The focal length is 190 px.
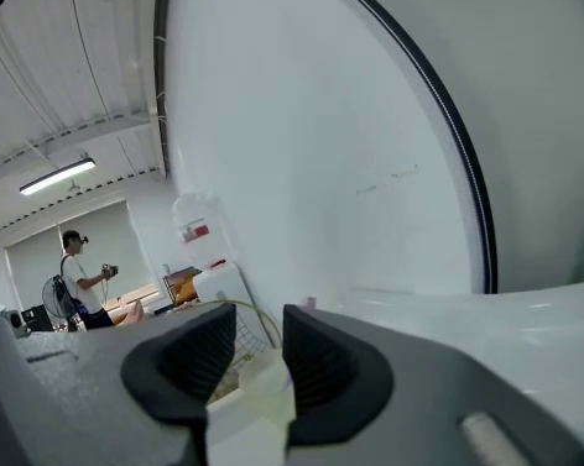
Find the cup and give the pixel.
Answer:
(257, 373)

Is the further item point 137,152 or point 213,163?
point 137,152

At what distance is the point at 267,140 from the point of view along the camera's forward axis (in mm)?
440

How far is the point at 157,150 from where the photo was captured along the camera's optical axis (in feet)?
7.591

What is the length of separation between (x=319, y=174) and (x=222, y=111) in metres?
0.495

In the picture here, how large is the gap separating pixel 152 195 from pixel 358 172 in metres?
4.168

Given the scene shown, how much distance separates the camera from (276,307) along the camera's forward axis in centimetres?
85.4

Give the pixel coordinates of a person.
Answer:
[81,279]

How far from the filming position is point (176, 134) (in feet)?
4.741

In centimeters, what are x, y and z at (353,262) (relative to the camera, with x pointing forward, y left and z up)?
(38.6, -12.6, -6.2)

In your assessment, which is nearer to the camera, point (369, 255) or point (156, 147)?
point (369, 255)

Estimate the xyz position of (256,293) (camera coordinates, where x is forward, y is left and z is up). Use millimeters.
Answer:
(1032, 193, -347)

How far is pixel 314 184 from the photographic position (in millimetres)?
384

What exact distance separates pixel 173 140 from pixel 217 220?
1417 mm

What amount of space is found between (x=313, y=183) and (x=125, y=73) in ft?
7.417

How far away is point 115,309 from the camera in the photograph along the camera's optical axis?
8.705 feet

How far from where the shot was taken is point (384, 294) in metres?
0.347

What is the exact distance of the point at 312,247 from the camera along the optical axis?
47.6cm

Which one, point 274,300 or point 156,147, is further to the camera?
point 156,147
